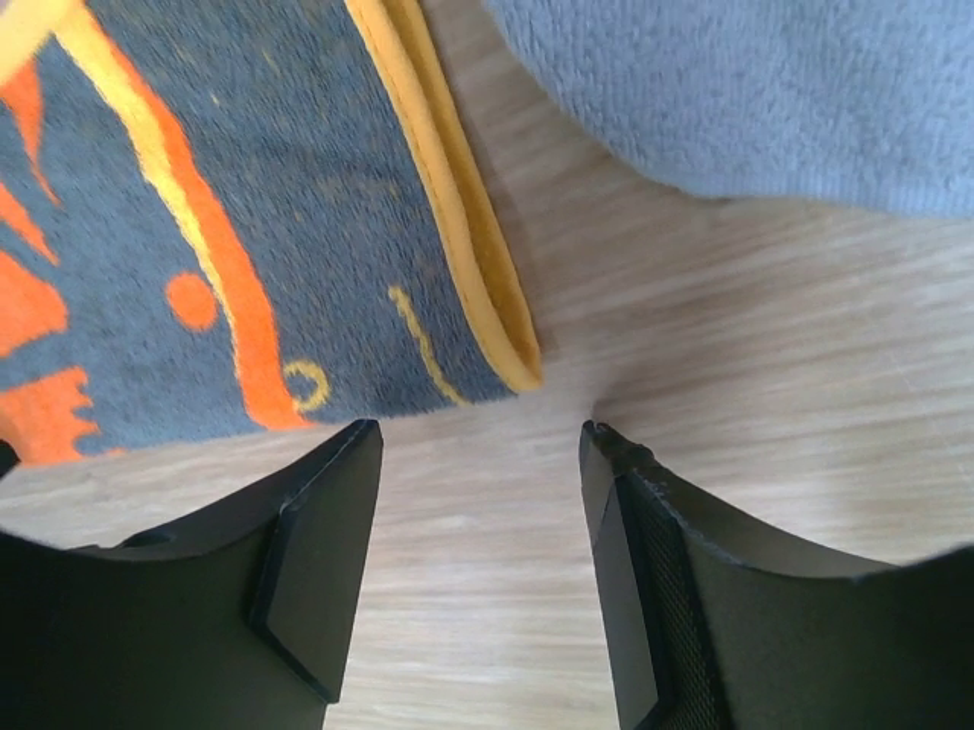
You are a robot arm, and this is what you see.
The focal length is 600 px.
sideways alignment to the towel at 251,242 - 2.3 inches to the left
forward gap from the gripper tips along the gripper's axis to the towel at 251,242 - 1.6 inches
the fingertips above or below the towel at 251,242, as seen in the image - below
